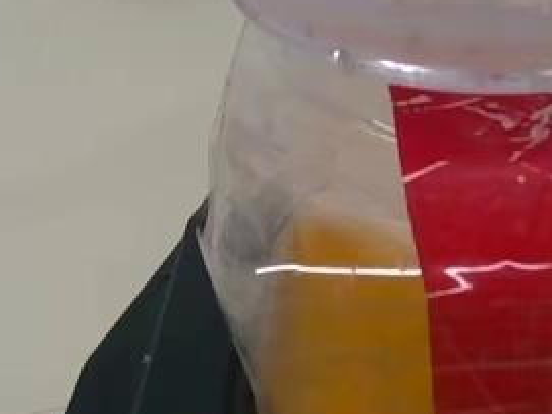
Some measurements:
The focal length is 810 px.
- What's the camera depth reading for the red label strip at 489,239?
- roughly 2.4 inches
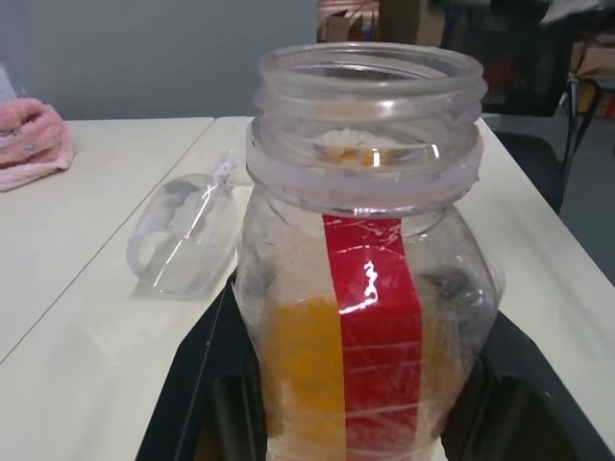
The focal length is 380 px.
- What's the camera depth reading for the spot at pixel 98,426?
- roughly 7.8 inches
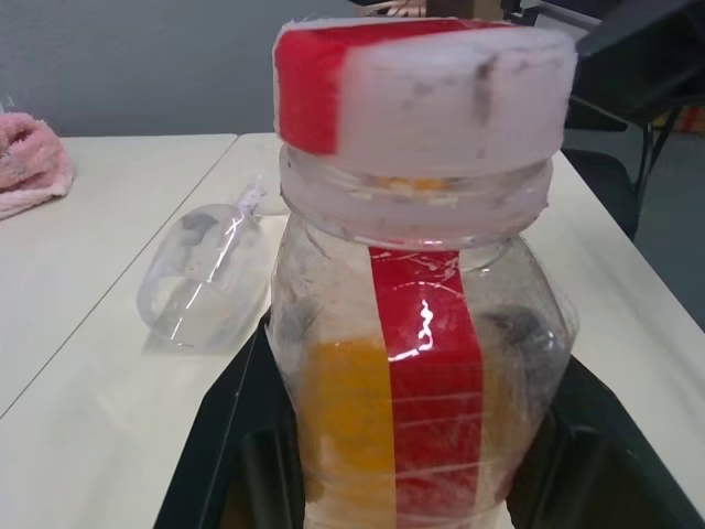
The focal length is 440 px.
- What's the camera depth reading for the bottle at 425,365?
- roughly 2.2 inches
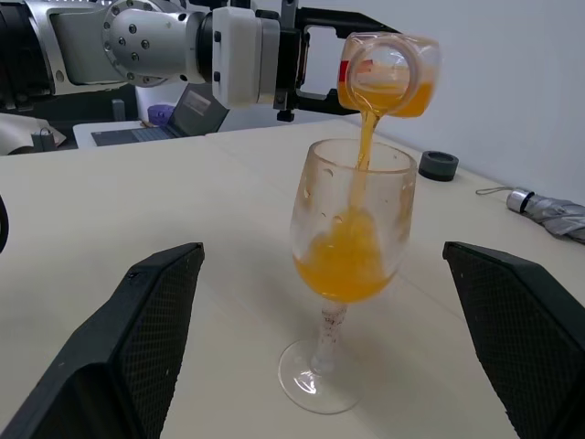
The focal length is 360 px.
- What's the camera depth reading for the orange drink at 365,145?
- roughly 8.1 inches
